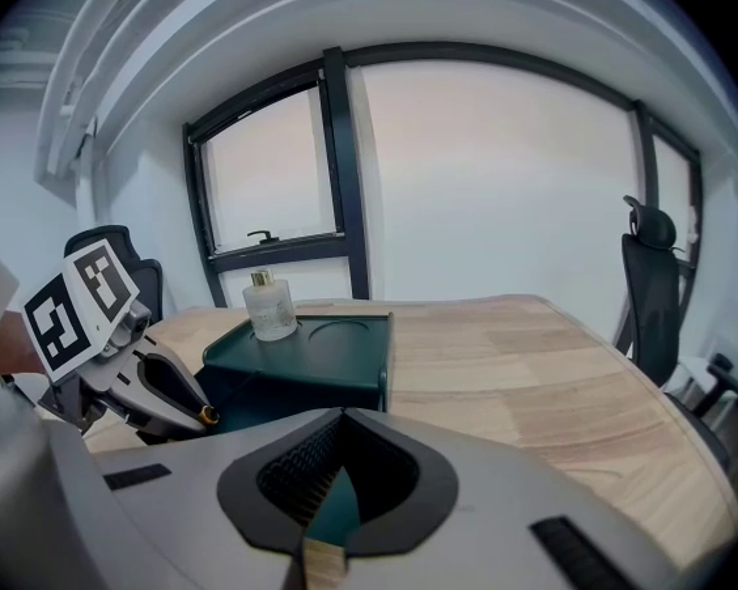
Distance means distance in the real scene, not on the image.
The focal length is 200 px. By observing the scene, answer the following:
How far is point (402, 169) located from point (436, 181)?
142 millimetres

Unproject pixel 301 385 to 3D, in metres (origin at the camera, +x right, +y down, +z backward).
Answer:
(-0.065, 0.089, -0.175)

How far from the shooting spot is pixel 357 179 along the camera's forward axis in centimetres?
68.8

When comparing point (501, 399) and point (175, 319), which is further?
point (175, 319)

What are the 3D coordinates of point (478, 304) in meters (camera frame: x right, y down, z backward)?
(0.280, 0.020, -0.479)

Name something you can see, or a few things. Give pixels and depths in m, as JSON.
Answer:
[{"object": "box", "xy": [310, 351], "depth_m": 0.223}]

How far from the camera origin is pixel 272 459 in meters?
0.048

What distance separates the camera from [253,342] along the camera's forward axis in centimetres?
25.0

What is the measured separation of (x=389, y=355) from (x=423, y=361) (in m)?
0.110

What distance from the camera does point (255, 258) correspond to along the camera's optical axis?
88.2 centimetres

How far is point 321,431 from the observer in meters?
0.075

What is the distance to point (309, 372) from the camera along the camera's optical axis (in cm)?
18.6

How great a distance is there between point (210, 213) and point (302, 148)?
0.620 m

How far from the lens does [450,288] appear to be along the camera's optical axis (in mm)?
862

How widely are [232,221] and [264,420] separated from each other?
3.451 ft

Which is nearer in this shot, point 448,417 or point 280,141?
point 448,417

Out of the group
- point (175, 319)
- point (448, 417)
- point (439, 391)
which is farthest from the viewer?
point (175, 319)

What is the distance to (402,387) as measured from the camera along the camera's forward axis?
0.243 metres
